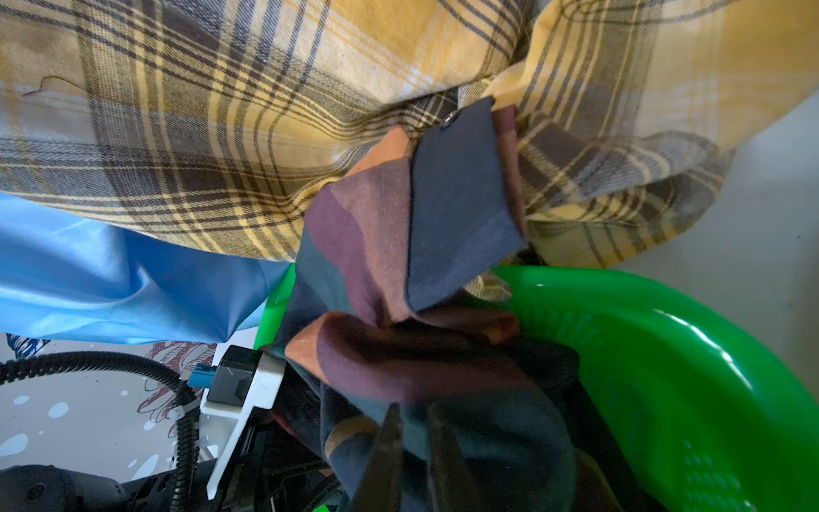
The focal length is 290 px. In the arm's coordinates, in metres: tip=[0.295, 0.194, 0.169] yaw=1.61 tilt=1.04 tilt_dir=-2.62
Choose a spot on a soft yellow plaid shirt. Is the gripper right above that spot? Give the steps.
Soft yellow plaid shirt: pixel (186, 114)
Where the gripper would land: (413, 416)
Error right in the image ≈ -0.144 m
Error up in the image ≈ 0.163 m
Image right, in the arm's axes = (cos(yaw), sin(yaw)) = (cos(1.61), sin(1.61)) = (-0.039, 0.999)
Image up, in the arm's axes = (-sin(yaw), cos(yaw)) = (-0.999, -0.039)
Move = error right × image right + error up × image up = -0.144 × (-0.039, 0.999) + 0.163 × (-0.999, -0.039) = (-0.157, -0.150) m
Target = tip + move = (0.295, 0.194) + (-0.157, -0.150) = (0.138, 0.044) m
Distance to move = √((-0.157)² + (-0.150)²) = 0.217 m
Lined up (within 0.02 m)? 0.217 ≥ 0.02, so no
